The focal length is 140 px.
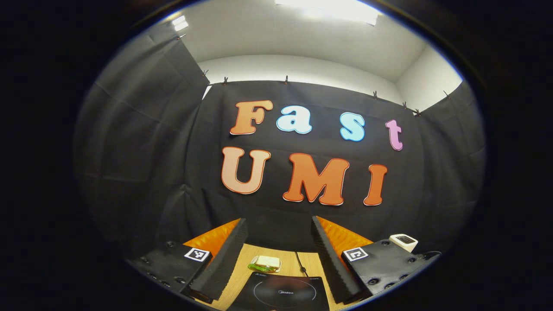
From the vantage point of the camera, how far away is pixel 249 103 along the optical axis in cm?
93.5

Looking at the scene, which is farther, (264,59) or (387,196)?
(264,59)

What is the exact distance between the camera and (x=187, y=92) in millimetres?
794

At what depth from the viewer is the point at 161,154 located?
582mm

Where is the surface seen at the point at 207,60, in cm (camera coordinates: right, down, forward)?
(-154.0, -244.3, 208.4)

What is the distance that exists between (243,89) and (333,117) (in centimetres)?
76.4

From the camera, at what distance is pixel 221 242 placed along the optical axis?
0.09 meters

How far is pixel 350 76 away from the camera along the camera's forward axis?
1.67 meters

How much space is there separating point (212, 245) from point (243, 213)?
0.76m

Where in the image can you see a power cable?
(302,267)

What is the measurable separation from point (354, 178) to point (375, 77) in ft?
7.67

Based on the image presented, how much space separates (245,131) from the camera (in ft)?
2.84

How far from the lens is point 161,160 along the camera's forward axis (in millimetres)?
575

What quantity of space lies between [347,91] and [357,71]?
1.61m

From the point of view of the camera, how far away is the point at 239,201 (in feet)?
2.52

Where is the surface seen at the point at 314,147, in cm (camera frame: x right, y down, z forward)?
(22.4, -5.3, 77.2)

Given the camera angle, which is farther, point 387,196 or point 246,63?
point 246,63

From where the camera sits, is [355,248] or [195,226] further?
[195,226]

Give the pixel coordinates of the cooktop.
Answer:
(283, 293)
